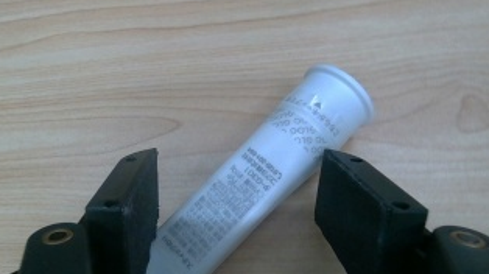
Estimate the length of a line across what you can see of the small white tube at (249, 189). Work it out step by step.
Actual size ≈ 2.2 cm
Edges: (222, 163), (270, 210)
Size in pixels = √((270 − 222)² + (210 − 163)²) = 67 px
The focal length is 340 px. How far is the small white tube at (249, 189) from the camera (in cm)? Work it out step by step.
Distance = focal length × actual size ÷ size in pixels = 340 × 2.2 ÷ 67 = 11.2 cm
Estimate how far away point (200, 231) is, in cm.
10.8
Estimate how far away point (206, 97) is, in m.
0.138
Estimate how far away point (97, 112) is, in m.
0.144
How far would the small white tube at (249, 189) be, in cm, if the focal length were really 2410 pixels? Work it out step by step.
Distance = focal length × actual size ÷ size in pixels = 2410 × 2.2 ÷ 67 = 79.1 cm
